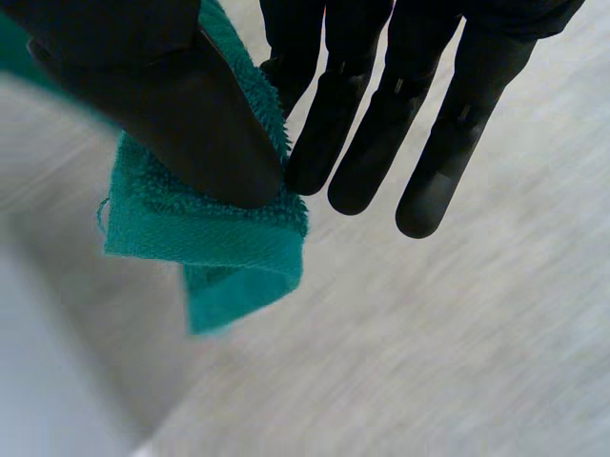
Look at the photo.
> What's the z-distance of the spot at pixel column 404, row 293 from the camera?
Approx. 47.3 centimeters
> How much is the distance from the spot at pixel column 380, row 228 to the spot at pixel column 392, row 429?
Approx. 25.6 centimeters
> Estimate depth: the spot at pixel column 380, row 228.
Approx. 47.5 centimeters
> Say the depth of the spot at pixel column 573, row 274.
Approx. 45.8 centimeters
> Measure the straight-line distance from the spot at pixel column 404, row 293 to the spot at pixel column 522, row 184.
Approx. 20.0 centimeters
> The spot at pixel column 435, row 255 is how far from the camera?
Approx. 47.0 centimeters
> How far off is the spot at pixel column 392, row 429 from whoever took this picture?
Approx. 47.2 centimeters
